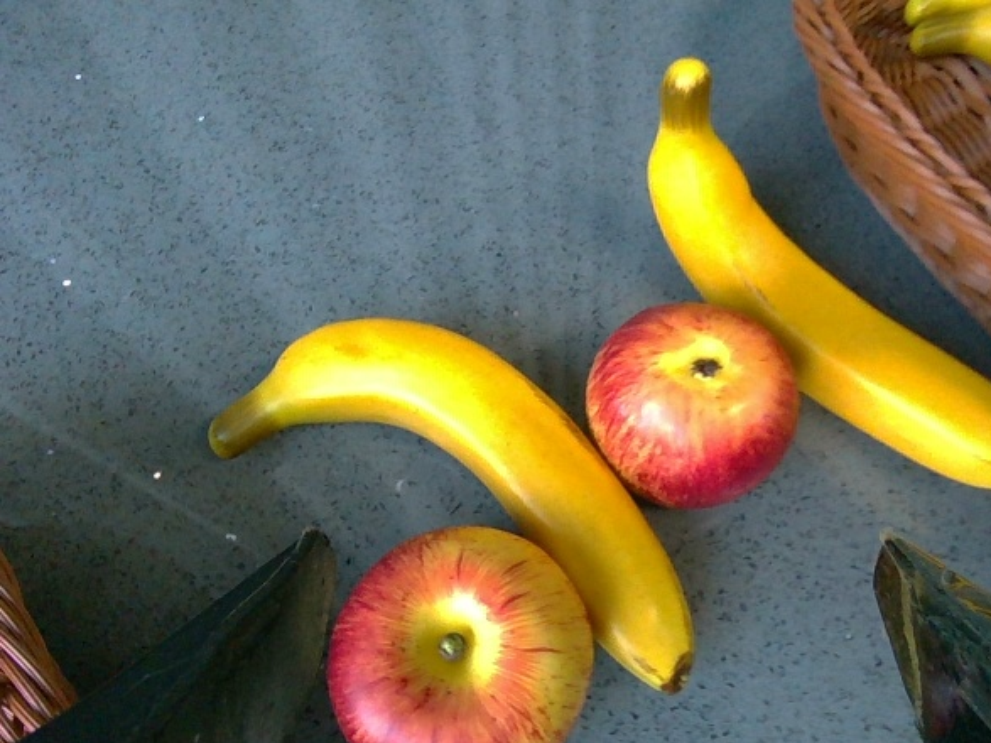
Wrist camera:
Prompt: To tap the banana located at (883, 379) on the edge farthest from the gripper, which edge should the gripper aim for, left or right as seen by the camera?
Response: Right

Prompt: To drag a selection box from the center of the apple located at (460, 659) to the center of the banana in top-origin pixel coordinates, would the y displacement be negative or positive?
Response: Negative

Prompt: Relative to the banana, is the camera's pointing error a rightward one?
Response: No

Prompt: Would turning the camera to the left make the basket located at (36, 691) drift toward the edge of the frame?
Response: No

